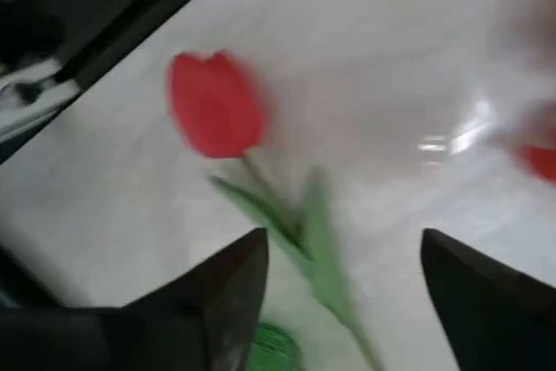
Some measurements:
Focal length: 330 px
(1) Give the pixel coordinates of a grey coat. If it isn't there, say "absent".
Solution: absent
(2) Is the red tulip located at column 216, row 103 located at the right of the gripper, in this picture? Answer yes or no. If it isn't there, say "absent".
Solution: no
